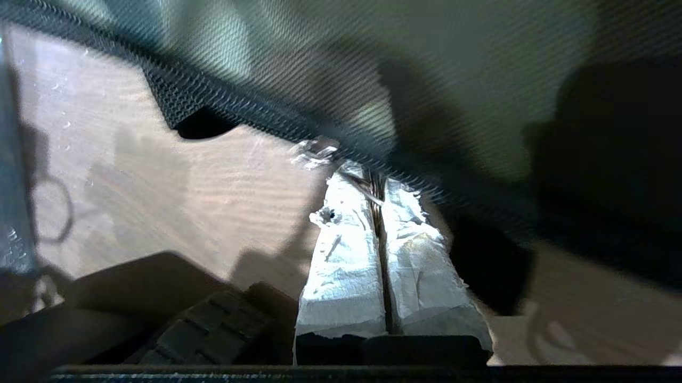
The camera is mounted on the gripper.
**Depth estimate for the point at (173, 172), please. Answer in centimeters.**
34.3

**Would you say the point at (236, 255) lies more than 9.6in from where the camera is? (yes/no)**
yes

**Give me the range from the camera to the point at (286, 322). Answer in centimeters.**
32.8

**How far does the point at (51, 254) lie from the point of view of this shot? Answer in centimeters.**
43.4

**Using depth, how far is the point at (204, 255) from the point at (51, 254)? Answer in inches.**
9.6

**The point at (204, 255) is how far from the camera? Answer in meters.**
0.353

